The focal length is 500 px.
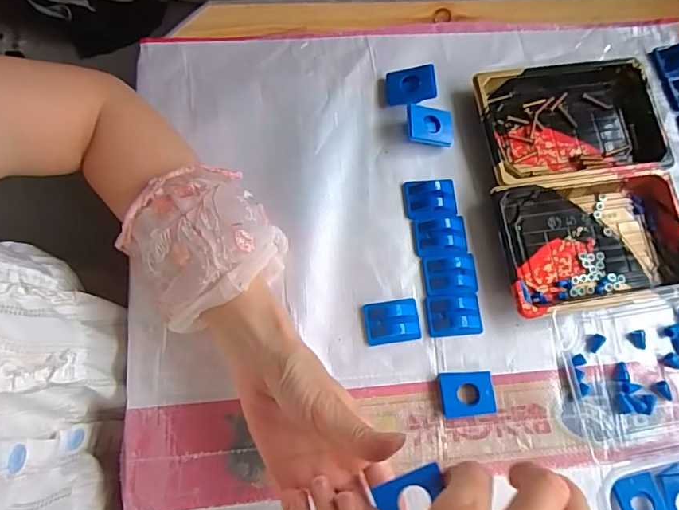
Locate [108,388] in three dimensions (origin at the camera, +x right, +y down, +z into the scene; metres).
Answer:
(-0.180, 0.104, 0.389)

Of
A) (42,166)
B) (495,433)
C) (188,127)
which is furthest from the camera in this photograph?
(188,127)

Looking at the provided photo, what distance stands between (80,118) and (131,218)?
8.1 cm

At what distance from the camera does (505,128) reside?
0.465 meters

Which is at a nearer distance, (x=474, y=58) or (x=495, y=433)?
(x=495, y=433)

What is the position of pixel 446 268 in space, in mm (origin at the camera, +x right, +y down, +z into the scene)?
(89, 12, 414)

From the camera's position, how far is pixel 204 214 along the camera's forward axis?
0.335 meters

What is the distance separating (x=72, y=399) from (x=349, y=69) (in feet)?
1.194

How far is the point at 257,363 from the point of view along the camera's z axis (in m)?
0.335

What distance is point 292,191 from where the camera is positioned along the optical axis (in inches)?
16.80

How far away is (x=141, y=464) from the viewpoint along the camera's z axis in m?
0.372

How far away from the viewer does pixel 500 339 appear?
0.412 metres

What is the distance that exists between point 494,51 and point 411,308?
10.69 inches

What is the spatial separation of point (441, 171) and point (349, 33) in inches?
6.52

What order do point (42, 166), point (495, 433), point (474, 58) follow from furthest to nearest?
point (474, 58) → point (495, 433) → point (42, 166)

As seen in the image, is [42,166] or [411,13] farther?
[411,13]

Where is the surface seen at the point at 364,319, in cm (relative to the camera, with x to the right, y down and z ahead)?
(2.0, 5.3, 40.9)

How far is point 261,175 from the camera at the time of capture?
42.8 cm

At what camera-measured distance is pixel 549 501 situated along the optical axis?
21.9 centimetres

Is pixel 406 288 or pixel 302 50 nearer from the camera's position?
pixel 406 288

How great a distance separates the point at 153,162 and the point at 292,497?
255 mm

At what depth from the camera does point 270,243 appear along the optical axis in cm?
36.1

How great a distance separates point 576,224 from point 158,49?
41.3 centimetres
